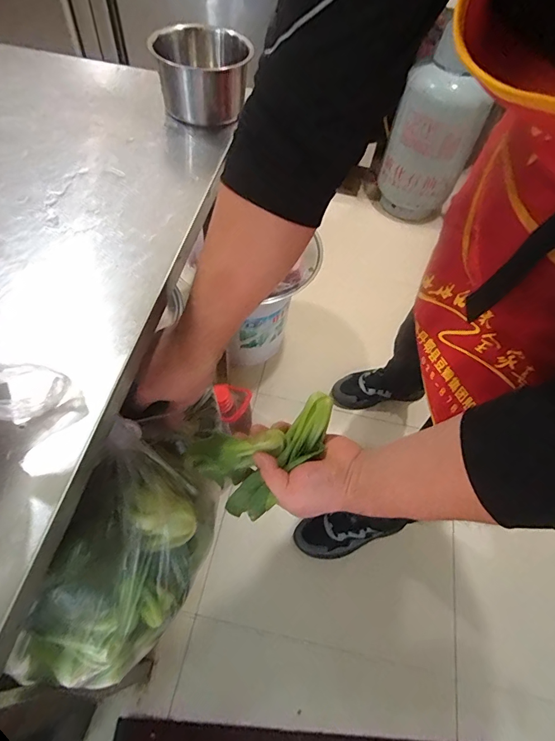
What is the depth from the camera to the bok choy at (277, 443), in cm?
46.2
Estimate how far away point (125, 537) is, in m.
0.406
